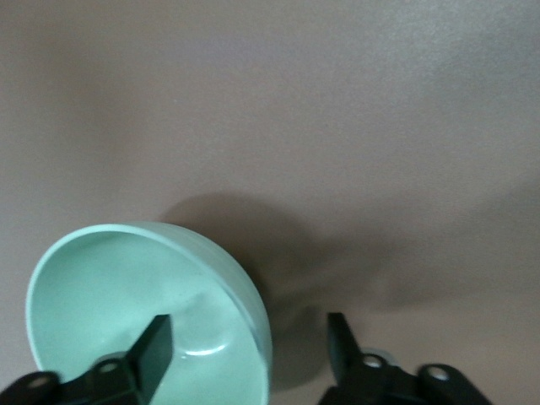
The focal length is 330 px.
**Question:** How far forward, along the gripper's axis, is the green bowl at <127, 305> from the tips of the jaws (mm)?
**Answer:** Around 24 mm

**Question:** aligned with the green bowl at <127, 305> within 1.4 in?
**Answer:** No

